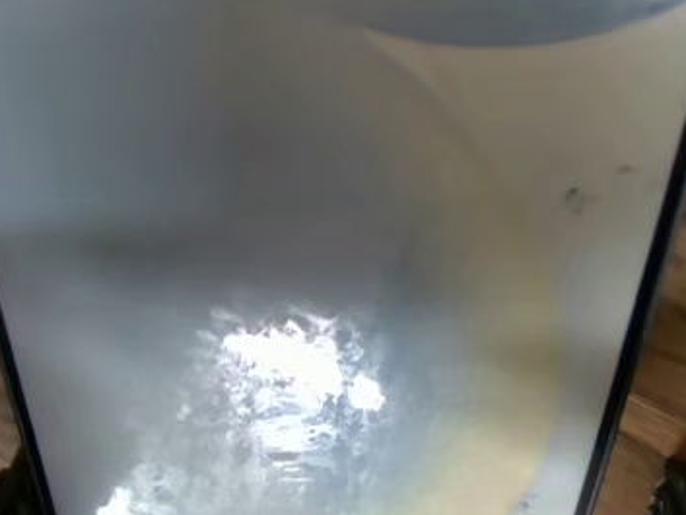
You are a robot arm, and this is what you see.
- Measure the gap from the fingertips to the phone at pixel (x=321, y=140). Reply in plain English.
- 5.5 centimetres in a straight line.
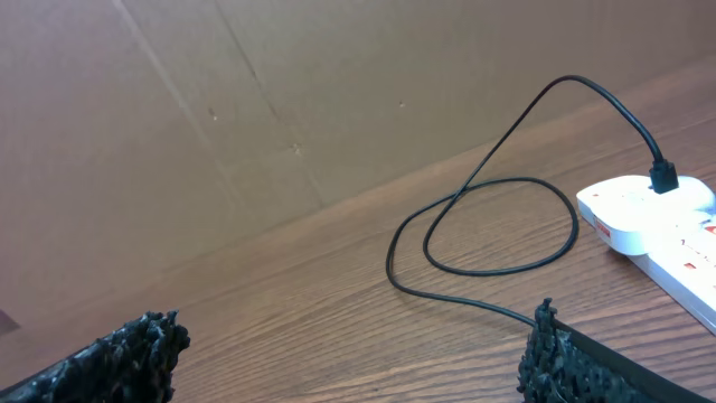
- Measure the gap from the fingertips to the black plug at pixel (x=665, y=180). Reply in plain English.
- 27.7 centimetres in a straight line.
